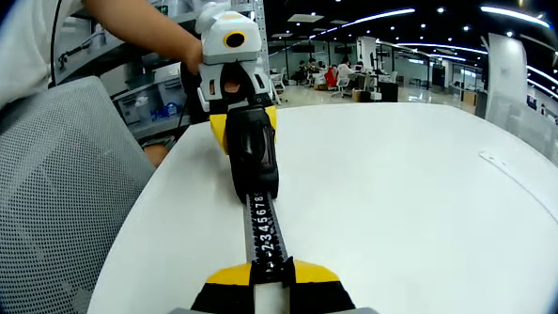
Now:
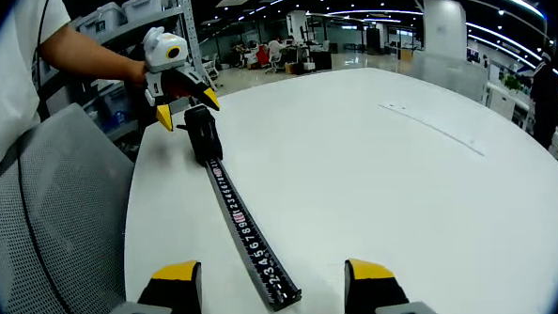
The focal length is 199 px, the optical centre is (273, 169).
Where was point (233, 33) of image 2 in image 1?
[303, 51]
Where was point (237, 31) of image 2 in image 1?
[307, 49]
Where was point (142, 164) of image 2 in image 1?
[163, 171]
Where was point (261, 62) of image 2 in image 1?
[329, 84]
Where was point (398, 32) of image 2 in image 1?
[462, 72]
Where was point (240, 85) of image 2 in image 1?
[305, 102]
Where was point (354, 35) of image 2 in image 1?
[420, 70]
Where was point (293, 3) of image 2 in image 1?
[364, 28]
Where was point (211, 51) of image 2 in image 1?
[280, 64]
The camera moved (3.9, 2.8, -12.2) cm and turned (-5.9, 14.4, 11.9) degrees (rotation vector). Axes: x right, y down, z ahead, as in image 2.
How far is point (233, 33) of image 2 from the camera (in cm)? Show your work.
In image 1: (303, 51)
Lens distortion: too large to triangulate
Depth by eye ≈ 511.9 cm
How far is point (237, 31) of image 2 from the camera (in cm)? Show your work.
In image 1: (307, 49)
Lens distortion: too large to triangulate
Depth by eye ≈ 511.8 cm
